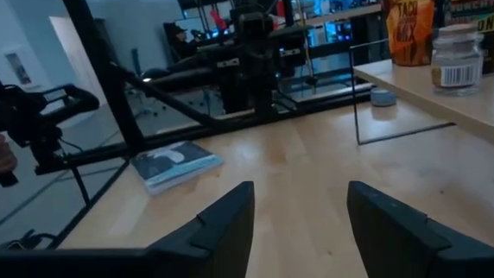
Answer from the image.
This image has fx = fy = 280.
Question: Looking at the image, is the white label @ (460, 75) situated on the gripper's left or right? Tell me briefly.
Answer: Right, judging by the image.

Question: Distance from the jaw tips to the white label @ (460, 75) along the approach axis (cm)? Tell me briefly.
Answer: Roughly 16.3 cm.

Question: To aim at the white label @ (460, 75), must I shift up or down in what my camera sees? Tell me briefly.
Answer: Camera frame says up.

